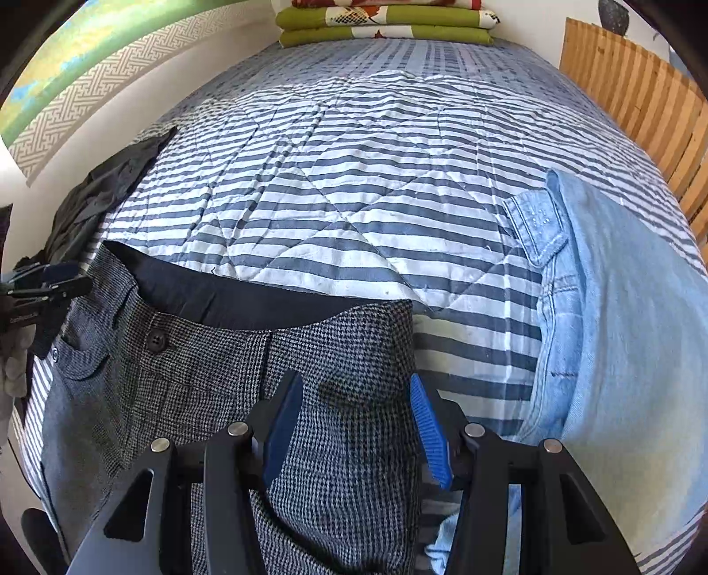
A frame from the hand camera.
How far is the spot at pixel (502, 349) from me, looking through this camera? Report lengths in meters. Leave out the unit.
0.143
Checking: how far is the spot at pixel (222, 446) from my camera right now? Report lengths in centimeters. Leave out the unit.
6.2
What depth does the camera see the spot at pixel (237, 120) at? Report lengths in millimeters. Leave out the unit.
349
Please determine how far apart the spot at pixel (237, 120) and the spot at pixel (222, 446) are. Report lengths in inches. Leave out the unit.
18.9
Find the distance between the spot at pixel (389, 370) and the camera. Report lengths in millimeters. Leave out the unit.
117
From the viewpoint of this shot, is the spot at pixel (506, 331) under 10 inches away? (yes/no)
yes
